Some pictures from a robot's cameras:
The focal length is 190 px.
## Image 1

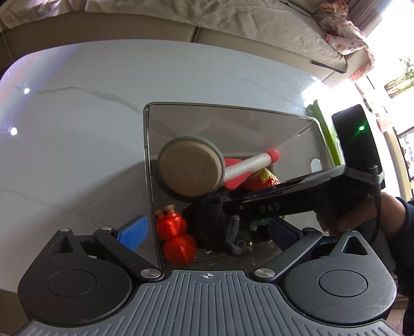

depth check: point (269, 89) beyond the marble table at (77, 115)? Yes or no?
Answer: Yes
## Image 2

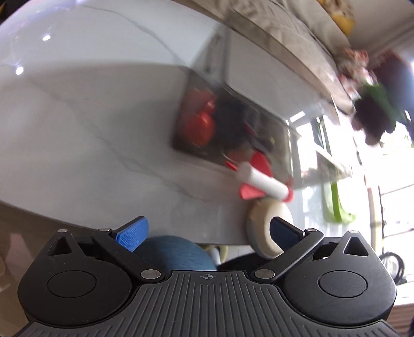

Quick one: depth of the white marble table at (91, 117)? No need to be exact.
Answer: 22 centimetres
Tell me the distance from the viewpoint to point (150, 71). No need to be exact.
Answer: 28 centimetres
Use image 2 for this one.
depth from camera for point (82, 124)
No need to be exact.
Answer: 21 centimetres
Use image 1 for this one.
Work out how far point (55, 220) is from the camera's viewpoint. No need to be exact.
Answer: 24 centimetres
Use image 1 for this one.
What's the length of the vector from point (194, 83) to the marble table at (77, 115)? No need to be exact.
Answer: 27 centimetres
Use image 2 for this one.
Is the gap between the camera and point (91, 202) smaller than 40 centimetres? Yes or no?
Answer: Yes
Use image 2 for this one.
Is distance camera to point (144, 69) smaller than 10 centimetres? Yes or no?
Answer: No
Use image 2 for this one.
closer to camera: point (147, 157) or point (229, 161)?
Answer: Point (147, 157)
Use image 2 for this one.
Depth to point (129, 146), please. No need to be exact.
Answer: 24 centimetres
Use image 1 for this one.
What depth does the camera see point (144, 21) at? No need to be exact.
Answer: 64 centimetres
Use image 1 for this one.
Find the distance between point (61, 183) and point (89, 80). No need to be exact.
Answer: 23 centimetres
